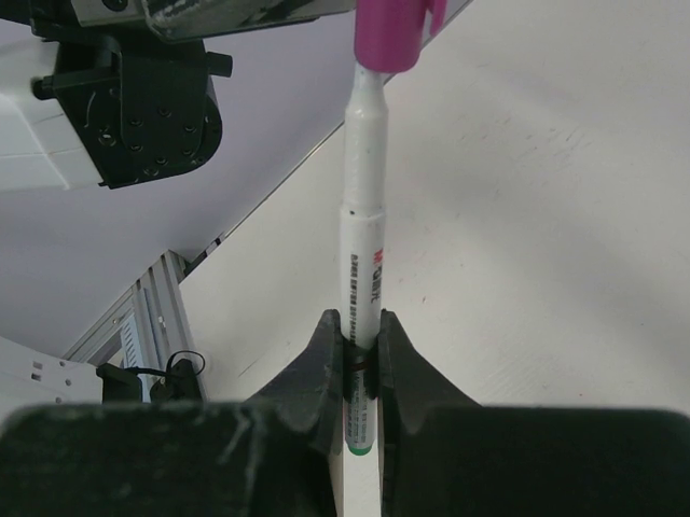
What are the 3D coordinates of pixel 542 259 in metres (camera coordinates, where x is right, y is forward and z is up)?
(0.169, 0.387, -0.001)

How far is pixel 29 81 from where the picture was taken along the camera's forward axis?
208 millimetres

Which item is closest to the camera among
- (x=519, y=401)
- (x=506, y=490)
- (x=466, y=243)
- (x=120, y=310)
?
(x=506, y=490)

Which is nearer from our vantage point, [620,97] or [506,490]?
[506,490]

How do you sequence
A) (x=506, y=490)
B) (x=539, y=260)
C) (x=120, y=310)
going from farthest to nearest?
(x=120, y=310)
(x=539, y=260)
(x=506, y=490)

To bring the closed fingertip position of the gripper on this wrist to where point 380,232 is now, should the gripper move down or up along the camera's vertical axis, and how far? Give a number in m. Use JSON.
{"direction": "up", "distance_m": 0.025}

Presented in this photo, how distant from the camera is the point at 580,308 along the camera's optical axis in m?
0.353

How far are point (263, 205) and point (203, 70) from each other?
43.2 cm

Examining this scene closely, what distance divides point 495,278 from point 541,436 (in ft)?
1.286

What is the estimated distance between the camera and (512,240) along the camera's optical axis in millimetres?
411

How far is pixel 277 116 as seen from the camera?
675 millimetres

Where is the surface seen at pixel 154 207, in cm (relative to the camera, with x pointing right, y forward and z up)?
(-27.3, 68.4, 7.4)

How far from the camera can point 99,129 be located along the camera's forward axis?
8.49 inches

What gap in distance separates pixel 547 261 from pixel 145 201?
54.2cm

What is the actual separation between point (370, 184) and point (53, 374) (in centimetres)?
43.0

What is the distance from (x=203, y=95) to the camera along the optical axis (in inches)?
8.67

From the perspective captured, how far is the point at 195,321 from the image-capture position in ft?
2.041

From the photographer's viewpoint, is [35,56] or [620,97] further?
[620,97]

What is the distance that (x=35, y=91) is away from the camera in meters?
0.205

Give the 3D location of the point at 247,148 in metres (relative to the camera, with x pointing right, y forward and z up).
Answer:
(-0.141, 0.687, 0.161)

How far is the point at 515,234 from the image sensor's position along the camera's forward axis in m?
0.412

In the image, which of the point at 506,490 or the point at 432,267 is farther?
the point at 432,267

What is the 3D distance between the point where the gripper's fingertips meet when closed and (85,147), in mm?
160

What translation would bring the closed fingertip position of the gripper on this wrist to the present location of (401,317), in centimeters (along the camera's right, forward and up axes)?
(4.8, 29.4, -3.7)

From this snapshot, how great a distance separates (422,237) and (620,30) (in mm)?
279

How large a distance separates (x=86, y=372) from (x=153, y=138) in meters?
0.312

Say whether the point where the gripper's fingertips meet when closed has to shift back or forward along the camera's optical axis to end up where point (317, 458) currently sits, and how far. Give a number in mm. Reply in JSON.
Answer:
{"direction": "back", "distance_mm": 99}
